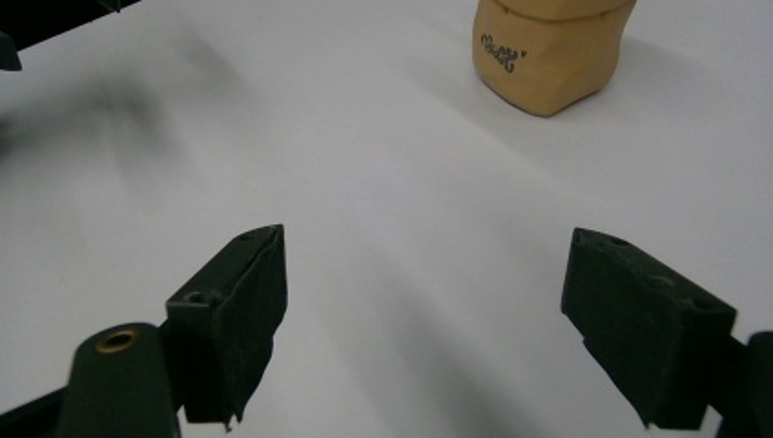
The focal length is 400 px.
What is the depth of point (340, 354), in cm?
16.8
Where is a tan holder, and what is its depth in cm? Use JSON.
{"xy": [544, 59], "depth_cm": 20.1}
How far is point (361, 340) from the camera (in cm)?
17.0
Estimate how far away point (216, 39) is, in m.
0.366
